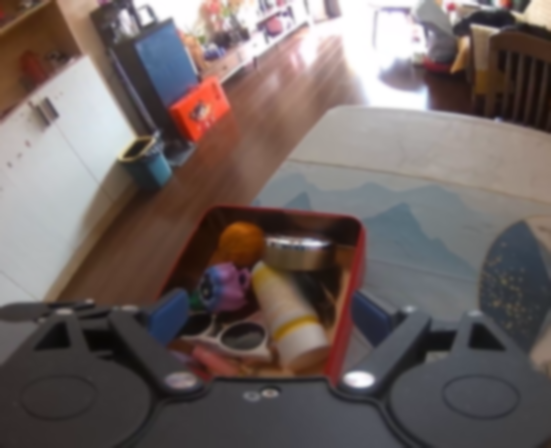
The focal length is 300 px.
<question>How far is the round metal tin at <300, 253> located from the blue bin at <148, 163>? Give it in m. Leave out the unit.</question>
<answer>1.66</answer>
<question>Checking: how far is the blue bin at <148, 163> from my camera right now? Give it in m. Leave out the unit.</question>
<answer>1.68</answer>
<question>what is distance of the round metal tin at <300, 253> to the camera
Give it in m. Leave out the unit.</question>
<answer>0.27</answer>
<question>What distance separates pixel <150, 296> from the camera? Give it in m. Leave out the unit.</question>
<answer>1.29</answer>
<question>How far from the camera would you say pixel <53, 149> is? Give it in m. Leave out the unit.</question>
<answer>1.30</answer>
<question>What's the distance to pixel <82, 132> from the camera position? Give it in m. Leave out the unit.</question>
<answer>1.43</answer>
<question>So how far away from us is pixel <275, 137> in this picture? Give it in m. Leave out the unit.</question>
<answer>1.89</answer>
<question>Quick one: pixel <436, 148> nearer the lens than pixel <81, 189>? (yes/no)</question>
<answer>Yes</answer>
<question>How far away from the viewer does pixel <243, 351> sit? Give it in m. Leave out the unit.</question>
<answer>0.25</answer>
